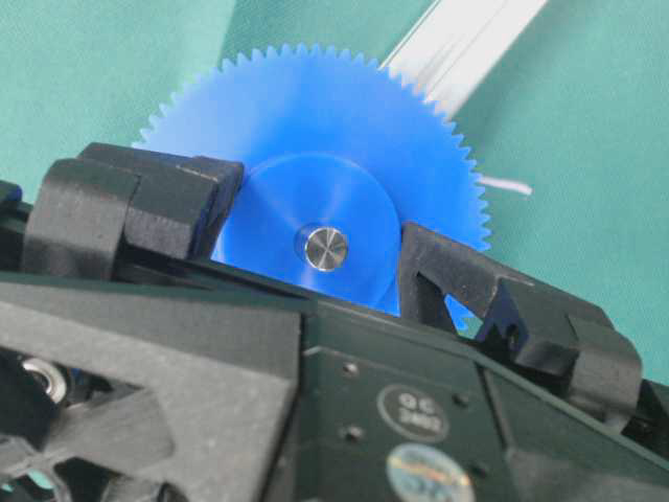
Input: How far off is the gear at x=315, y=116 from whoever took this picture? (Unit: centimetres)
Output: The camera is 17.5 centimeters from the gear at x=315, y=116.
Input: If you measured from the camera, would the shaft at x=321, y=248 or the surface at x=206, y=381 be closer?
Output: The nearer one is the surface at x=206, y=381.
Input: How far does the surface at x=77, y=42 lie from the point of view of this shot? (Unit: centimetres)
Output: 21.4 centimeters from the camera.
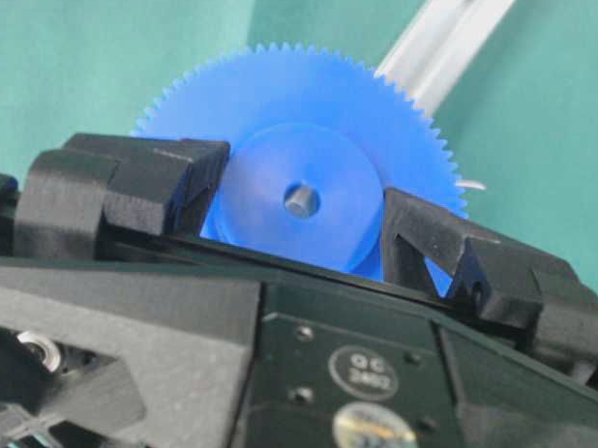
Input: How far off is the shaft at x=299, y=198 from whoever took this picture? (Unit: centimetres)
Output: The camera is 17.9 centimeters from the shaft at x=299, y=198.
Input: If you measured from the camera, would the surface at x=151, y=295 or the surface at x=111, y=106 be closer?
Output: The nearer one is the surface at x=151, y=295.
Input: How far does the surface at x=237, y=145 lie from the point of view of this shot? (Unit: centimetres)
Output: 18.0 centimeters from the camera.
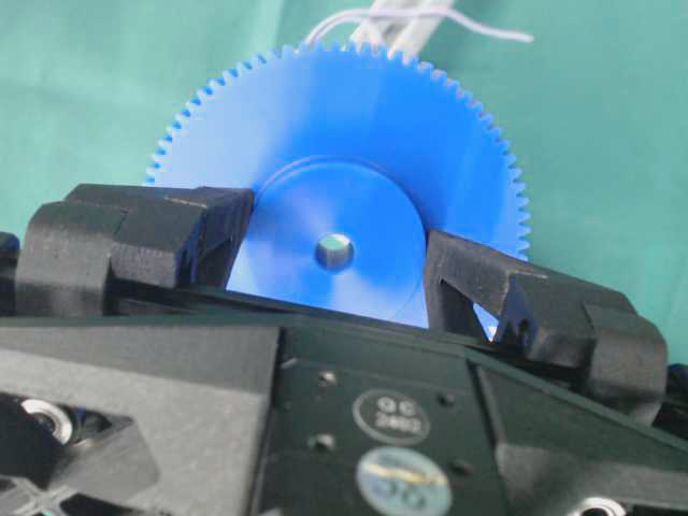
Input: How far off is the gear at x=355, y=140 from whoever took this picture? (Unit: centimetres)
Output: The camera is 17.7 centimeters from the gear at x=355, y=140.
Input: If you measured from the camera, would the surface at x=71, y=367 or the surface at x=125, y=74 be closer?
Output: The nearer one is the surface at x=71, y=367.
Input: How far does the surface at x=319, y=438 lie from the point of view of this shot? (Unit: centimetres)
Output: 8.1 centimeters from the camera.
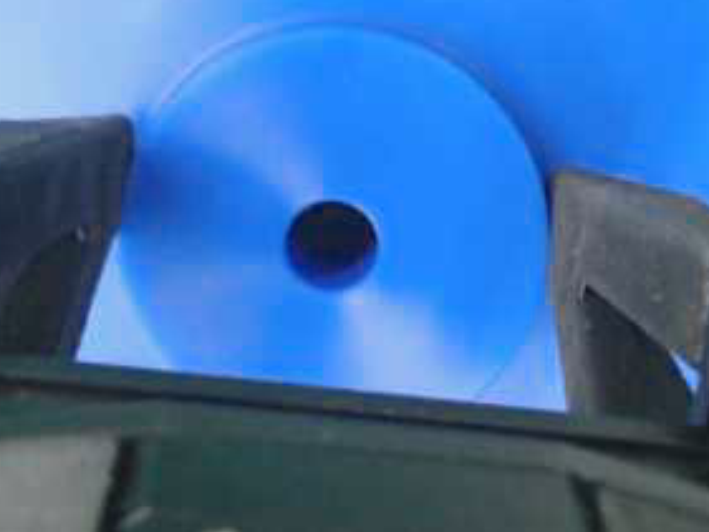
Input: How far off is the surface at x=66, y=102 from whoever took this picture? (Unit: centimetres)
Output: The camera is 18.4 centimeters from the surface at x=66, y=102.
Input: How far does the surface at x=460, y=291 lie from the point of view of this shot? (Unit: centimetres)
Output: 18.6 centimeters from the camera.
